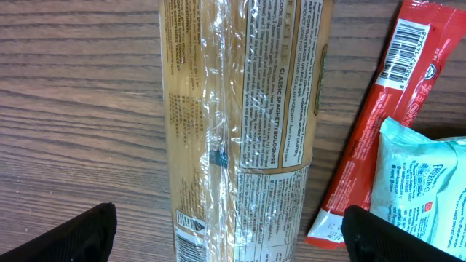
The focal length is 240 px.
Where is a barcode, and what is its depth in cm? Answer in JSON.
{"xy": [410, 36], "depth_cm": 11.5}
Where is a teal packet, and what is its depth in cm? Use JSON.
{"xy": [418, 200], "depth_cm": 12.3}
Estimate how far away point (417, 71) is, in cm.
11.9
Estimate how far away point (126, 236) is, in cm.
18.6
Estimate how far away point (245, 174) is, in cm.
11.6
